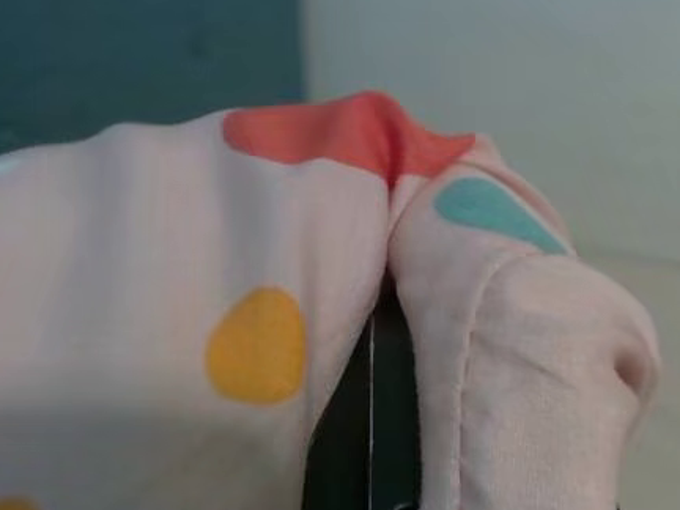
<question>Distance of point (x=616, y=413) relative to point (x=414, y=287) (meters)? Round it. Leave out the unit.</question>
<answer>0.03</answer>
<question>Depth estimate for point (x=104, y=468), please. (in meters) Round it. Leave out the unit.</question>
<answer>0.07</answer>
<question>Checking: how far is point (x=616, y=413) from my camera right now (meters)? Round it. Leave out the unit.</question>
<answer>0.06</answer>
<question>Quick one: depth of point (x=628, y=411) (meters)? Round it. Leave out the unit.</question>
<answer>0.07</answer>
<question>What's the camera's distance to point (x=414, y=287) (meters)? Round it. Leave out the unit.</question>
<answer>0.08</answer>
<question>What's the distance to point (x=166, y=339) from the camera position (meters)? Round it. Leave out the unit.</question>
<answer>0.07</answer>
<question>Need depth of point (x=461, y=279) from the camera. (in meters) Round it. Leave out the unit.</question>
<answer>0.08</answer>
